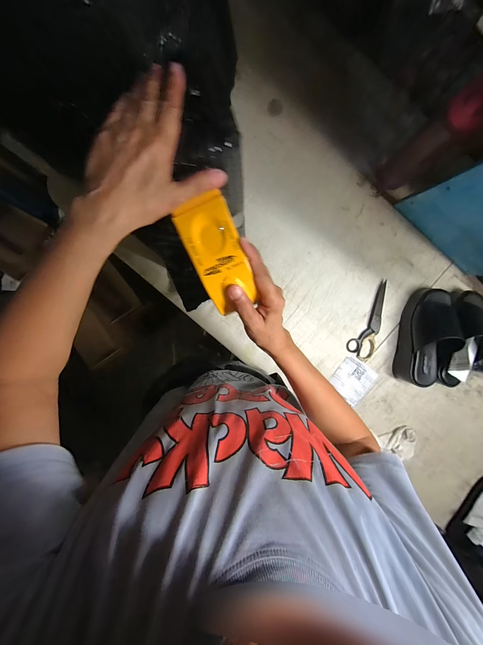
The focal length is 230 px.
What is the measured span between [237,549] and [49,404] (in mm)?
221

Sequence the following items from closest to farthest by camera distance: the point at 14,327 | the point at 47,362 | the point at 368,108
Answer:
1. the point at 14,327
2. the point at 47,362
3. the point at 368,108

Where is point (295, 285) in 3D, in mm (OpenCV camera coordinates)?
(138, -96, 583)

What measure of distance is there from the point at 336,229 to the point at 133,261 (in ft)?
1.700

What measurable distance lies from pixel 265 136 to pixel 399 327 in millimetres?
577

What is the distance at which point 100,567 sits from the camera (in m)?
0.141

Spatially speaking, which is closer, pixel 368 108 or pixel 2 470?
pixel 2 470

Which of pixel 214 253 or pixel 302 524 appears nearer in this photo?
pixel 302 524

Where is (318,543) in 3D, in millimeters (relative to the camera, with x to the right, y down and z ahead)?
(55, 159, 164)

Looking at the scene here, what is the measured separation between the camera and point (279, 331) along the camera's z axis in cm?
29.9

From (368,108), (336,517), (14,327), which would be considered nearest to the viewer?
(336,517)

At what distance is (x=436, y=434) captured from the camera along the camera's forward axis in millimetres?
614

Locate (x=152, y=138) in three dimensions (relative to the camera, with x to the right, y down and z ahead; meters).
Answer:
(-0.082, -0.170, 0.211)

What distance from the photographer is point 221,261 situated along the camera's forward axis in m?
0.244

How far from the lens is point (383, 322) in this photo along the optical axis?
573mm

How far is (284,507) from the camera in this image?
0.180 m

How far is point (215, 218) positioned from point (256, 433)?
231 mm

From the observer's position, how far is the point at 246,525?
0.165 metres

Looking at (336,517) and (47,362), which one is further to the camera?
(47,362)

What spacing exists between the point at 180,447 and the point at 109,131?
0.307 meters

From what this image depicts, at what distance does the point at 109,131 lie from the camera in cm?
21.2

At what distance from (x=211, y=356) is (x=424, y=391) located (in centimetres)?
57.7

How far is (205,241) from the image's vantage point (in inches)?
9.48
